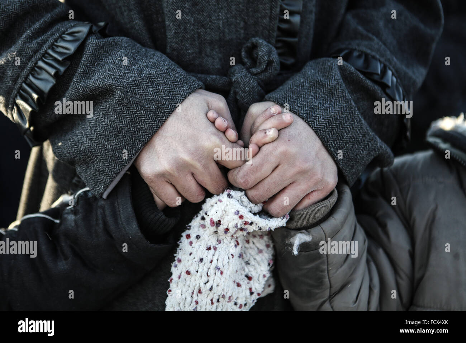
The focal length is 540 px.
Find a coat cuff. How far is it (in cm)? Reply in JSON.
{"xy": [334, 114], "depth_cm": 47.5}
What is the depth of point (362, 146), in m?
0.488
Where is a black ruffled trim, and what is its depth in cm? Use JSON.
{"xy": [46, 78], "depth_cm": 45.6}
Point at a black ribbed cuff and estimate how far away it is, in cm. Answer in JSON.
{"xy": [149, 212], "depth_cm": 46.4}
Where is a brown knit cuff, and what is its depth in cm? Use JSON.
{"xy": [312, 212], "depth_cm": 46.5}
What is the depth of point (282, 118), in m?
0.452
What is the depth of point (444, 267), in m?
0.496
